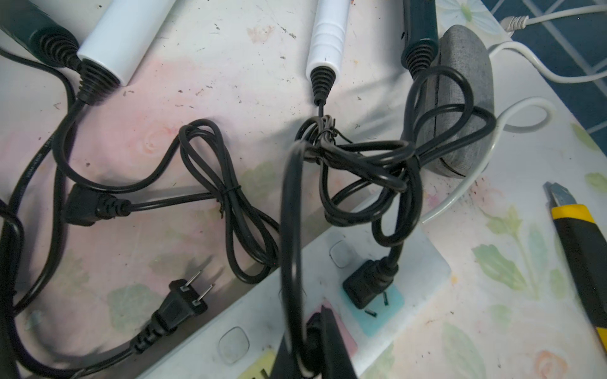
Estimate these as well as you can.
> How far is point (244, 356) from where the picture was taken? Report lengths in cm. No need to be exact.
approx. 12 cm
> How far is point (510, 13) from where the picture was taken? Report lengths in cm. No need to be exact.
approx. 31 cm
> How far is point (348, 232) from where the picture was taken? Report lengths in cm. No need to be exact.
approx. 15 cm
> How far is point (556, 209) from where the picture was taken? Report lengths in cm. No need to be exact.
approx. 21 cm
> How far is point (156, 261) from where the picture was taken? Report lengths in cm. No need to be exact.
approx. 16 cm
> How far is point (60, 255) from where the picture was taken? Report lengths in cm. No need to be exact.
approx. 16 cm
